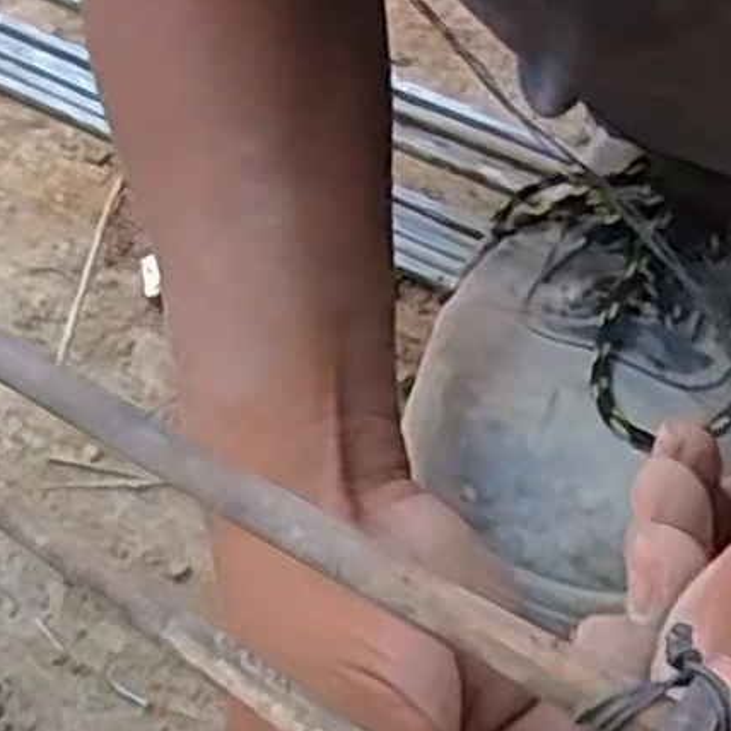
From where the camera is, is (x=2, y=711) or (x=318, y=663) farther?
(x=2, y=711)

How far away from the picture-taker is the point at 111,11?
0.324 meters

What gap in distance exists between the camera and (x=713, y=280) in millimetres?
397

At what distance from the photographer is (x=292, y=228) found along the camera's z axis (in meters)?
0.307

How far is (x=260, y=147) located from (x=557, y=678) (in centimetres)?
17.8

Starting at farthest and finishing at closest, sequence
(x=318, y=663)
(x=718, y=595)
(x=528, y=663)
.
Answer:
1. (x=318, y=663)
2. (x=718, y=595)
3. (x=528, y=663)

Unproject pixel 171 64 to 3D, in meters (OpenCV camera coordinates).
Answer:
(-0.053, -0.083, 0.322)

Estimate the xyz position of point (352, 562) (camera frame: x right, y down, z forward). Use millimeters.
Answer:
(-3, 28, 181)

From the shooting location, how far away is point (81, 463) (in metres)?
0.411

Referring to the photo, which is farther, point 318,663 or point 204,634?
point 318,663

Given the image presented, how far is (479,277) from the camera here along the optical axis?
447 mm

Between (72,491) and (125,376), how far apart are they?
0.057 m

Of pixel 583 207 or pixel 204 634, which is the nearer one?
pixel 204 634

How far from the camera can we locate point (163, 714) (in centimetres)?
34.8

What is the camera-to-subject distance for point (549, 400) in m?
0.374

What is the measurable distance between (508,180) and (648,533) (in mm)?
354

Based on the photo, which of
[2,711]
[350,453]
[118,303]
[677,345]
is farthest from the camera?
[118,303]

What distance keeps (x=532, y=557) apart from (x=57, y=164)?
1.003ft

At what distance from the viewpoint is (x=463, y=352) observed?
397mm

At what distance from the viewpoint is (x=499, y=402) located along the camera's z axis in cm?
37.5

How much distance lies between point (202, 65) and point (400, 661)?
0.533 feet

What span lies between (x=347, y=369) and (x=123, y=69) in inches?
4.20

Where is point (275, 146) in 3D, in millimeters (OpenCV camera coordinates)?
(-23, -58, 312)
